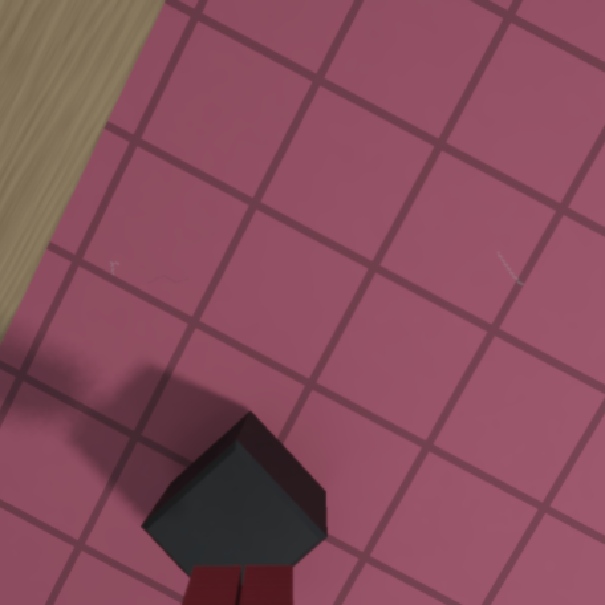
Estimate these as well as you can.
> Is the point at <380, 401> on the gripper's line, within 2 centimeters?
no
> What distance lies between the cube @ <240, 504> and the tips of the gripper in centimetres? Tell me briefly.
Around 2.8 centimeters, I'd say.
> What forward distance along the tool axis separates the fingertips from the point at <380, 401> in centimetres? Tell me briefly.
Estimated 5.8 centimeters.
